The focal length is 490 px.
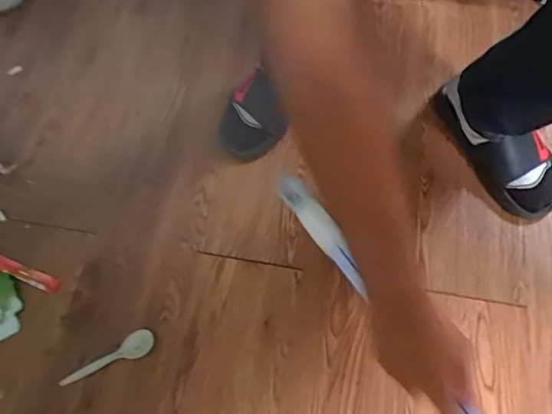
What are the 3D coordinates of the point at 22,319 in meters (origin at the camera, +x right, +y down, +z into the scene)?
(-0.384, 0.170, 0.741)

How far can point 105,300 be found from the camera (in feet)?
2.56

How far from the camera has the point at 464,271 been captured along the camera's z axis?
0.76 meters

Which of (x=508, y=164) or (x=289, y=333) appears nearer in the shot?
(x=289, y=333)

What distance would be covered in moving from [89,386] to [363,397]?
0.39 m

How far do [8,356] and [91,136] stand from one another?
0.38m

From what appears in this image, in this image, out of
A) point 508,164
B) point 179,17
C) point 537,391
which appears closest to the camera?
point 537,391

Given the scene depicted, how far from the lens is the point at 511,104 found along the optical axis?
0.68 metres

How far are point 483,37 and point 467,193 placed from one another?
37.5 cm

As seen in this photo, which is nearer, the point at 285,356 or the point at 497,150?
the point at 285,356

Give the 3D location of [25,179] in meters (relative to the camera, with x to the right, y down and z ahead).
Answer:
(-0.463, -0.052, 0.903)

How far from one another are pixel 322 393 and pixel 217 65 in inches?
25.64

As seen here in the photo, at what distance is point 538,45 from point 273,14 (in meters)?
0.42

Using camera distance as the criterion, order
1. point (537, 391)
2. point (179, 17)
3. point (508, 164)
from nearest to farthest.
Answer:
point (537, 391) < point (508, 164) < point (179, 17)

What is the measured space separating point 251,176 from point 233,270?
0.18 m

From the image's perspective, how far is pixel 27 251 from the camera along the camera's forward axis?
788mm

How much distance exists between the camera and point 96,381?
0.70 metres

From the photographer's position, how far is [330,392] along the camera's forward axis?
68.7 centimetres

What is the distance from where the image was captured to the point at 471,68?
770 mm

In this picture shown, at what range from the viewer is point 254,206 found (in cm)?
82.1

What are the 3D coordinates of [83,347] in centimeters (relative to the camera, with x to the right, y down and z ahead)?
(-29.0, 21.1, 73.3)

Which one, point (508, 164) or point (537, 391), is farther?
point (508, 164)

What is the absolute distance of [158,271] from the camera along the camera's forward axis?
782 millimetres
